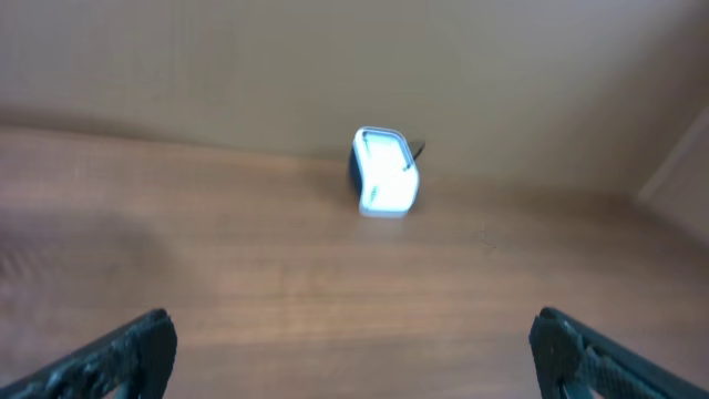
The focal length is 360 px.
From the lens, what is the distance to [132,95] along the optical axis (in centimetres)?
53.6

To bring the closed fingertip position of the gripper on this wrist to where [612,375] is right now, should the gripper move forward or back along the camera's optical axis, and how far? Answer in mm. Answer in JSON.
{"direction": "back", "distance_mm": 28}

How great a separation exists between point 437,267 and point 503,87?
40.6cm

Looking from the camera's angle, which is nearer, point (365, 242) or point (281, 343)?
point (281, 343)

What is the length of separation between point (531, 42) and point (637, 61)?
26.7 cm

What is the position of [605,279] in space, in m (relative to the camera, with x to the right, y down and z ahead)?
(0.389, 0.123, 0.555)

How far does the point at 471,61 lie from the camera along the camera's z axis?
25.04 inches

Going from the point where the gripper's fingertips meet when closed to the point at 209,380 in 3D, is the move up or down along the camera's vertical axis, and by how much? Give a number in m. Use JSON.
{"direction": "down", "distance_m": 0.108}

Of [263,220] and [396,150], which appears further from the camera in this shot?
[396,150]

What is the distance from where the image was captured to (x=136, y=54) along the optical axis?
508 mm

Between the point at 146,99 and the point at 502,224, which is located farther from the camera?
the point at 502,224

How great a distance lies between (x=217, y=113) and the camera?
0.580 metres

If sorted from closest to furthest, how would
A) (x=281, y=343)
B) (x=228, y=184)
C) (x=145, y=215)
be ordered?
(x=281, y=343) → (x=145, y=215) → (x=228, y=184)

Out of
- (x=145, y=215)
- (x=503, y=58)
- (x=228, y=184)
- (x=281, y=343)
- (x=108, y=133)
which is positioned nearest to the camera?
(x=281, y=343)

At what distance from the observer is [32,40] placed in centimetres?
47.2

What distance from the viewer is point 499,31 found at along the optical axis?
2.025ft

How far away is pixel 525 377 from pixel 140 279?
0.393 metres

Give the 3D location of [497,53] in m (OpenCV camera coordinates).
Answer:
(0.254, -0.262, 0.639)

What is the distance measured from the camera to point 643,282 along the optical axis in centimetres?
57.8

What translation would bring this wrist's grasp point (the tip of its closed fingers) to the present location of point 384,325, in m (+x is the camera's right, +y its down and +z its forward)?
(0.031, 0.095, 0.276)

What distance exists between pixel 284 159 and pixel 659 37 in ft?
2.525

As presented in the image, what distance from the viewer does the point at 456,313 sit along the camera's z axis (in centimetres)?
41.3

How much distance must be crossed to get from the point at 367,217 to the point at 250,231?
172 millimetres

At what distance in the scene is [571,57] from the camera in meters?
0.679

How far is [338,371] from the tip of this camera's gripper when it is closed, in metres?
0.249

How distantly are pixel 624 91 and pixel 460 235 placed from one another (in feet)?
1.754

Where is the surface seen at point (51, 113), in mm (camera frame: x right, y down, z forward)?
(-448, -128, 524)
